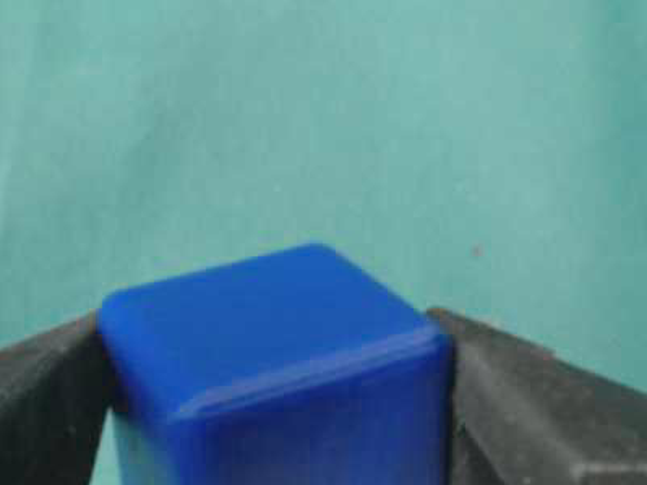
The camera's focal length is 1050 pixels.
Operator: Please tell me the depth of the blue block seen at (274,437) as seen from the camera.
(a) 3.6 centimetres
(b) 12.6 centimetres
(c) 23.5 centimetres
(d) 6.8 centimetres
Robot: b
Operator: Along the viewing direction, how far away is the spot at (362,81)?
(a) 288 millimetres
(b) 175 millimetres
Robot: a
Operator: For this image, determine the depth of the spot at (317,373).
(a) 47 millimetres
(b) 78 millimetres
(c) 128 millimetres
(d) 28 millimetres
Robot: c
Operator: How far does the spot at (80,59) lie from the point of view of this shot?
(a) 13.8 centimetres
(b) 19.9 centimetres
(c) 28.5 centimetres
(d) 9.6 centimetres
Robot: c
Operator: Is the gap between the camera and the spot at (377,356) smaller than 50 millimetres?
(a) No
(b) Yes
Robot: a
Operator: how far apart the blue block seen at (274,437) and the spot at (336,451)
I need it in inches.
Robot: 0.4 inches
